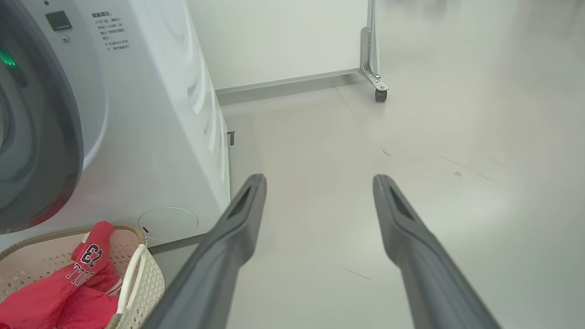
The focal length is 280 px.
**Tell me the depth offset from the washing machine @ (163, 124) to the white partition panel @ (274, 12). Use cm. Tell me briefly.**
Looks like 47.4 centimetres.

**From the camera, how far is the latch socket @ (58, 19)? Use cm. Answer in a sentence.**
The latch socket @ (58, 19) sits about 30.9 centimetres away.

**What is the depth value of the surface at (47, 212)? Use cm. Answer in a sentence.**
I'd estimate 36.6 centimetres.

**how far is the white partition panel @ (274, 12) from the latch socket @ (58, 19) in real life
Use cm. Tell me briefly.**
Straight line: 69.0 centimetres.

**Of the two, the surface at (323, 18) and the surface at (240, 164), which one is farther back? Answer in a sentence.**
The farther one is the surface at (323, 18).

